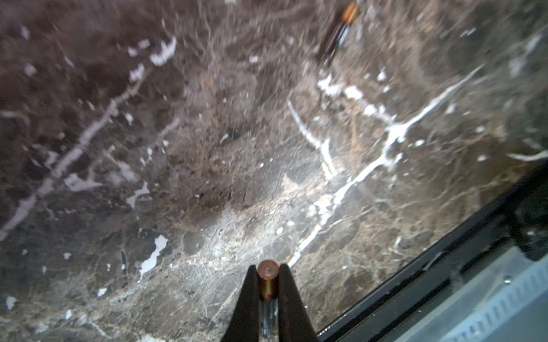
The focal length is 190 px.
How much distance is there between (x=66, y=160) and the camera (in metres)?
0.127

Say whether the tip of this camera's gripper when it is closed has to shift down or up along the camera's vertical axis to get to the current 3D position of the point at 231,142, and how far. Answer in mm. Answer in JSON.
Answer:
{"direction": "up", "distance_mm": 67}

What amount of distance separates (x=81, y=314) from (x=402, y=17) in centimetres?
32.6

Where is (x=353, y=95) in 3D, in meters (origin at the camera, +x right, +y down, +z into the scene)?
(0.070, -0.053, 0.157)

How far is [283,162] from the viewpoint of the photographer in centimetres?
15.3

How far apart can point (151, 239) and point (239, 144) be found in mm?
92

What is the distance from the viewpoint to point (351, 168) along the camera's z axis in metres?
0.163

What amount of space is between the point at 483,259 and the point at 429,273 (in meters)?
0.066

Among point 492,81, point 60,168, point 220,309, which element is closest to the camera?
point 60,168

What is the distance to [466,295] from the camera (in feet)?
0.646

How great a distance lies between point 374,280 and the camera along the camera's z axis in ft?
0.588

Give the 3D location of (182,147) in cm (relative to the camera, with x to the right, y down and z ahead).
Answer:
(-6.2, -1.2, 13.9)

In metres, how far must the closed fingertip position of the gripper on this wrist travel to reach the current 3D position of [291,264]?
0.077

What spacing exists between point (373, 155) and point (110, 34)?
20.9 centimetres

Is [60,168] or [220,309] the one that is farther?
[220,309]

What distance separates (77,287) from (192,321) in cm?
8.5

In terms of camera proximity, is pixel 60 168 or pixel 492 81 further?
pixel 492 81

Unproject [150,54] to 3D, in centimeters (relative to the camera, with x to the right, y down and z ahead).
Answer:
(-7.9, -7.0, 12.9)

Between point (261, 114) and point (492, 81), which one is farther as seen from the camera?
point (492, 81)

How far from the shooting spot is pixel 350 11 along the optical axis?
141 millimetres

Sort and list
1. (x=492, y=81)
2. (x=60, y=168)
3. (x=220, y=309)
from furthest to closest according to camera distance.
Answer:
(x=492, y=81), (x=220, y=309), (x=60, y=168)

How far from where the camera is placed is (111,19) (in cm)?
12.3

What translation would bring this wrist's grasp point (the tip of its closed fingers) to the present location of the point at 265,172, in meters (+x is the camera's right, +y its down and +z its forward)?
(-0.002, -0.045, 0.057)

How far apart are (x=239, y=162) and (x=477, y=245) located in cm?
25.2

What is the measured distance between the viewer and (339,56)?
0.498 feet

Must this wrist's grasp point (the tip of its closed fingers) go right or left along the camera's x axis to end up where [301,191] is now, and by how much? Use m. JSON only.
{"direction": "right", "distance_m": 0.028}

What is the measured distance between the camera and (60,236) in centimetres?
13.1
